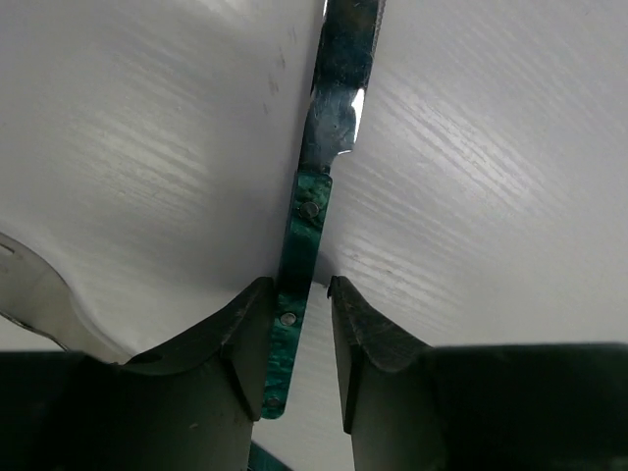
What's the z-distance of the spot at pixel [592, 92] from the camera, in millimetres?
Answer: ~130 mm.
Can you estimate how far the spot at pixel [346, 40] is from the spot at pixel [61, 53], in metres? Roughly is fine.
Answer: ~0.08 m.
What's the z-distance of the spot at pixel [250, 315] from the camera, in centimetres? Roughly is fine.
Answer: ~10 cm.
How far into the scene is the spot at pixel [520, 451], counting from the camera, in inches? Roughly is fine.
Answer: ~1 in.
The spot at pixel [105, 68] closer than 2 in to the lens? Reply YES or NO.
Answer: NO.
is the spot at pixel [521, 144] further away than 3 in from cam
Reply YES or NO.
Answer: YES.
